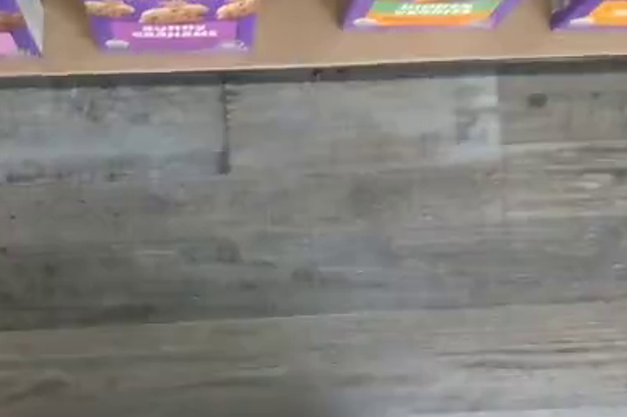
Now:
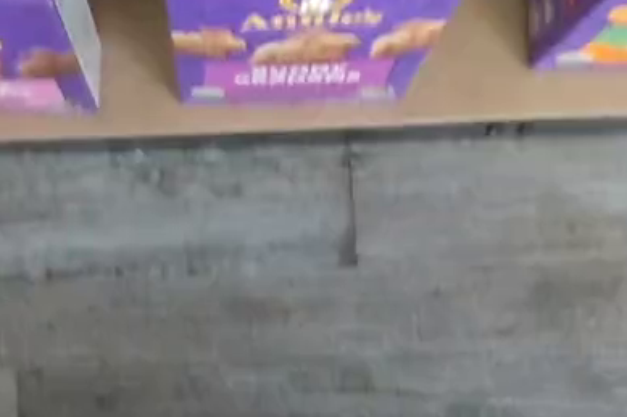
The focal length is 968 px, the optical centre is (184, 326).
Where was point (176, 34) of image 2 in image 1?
[88, 3]
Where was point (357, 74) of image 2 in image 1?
[214, 32]
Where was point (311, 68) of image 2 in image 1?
[182, 27]
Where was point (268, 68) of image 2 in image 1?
[153, 26]
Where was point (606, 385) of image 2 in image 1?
[402, 256]
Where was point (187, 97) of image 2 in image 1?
[103, 46]
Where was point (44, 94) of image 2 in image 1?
[3, 43]
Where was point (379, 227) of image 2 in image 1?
[246, 145]
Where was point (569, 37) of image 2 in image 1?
[355, 8]
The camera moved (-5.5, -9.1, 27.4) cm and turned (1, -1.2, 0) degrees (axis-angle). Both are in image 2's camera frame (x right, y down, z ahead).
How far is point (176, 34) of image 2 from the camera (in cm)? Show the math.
Match in image 1: (88, 3)
Lens distortion: small
With the camera's turn undone = (88, 3) rotated by (-1, 1.2, 0) degrees = (109, 22)
Disparity in x = 109 - 176 = -67 px
Pixels from centre = 109 - 184 = -75 px
Depth = (focal length * move right - pixels from centre * move ahead) / disparity = (968 * (-5.5) - (-75) * 27.4) / (-67) = (-5324 - (-2055)) / (-67) = -3269 / (-67) = 48.8 cm
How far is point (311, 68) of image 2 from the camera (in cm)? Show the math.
Match in image 1: (182, 27)
Lens distortion: small
With the camera's turn undone = (182, 27) rotated by (-1, 1.2, 0) degrees = (202, 45)
Disparity in x = 202 - 311 = -109 px
Pixels from centre = 202 - 184 = 18 px
Depth = (focal length * move right - pixels from centre * move ahead) / disparity = (968 * (-5.5) - 18 * 27.4) / (-109) = (-5324 - 493.2) / (-109) = -5817.2 / (-109) = 53.4 cm
